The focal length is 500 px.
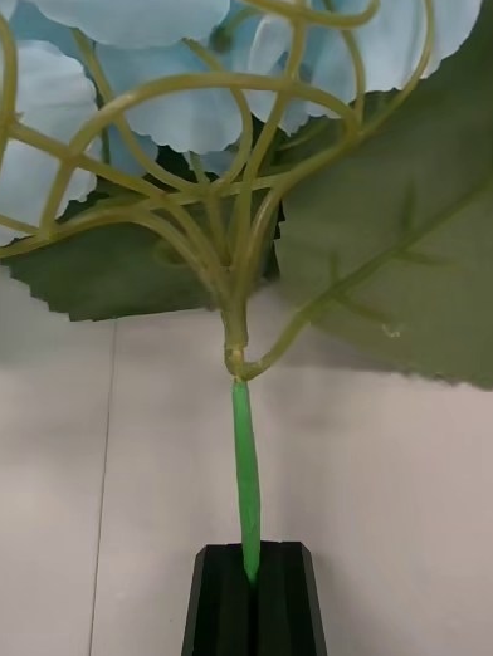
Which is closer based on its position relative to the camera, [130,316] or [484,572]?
[484,572]

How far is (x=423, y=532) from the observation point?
0.101 metres

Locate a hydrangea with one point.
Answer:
(200, 60)

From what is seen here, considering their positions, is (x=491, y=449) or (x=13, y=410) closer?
(x=491, y=449)

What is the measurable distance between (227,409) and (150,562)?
38mm

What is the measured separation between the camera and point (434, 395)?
10.5 cm

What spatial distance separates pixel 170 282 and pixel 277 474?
0.161 feet

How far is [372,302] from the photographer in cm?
10.8

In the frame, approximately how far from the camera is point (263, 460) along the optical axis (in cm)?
10.9

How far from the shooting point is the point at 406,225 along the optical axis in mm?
109

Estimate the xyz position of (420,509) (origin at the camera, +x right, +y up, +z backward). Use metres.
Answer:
(0.036, -0.037, -0.102)

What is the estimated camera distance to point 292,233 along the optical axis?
0.364ft

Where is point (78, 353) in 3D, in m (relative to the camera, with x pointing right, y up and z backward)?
(-0.042, -0.006, -0.122)

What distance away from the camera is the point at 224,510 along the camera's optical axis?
109 mm

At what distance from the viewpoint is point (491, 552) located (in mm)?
98

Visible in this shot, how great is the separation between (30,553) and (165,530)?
0.034 meters
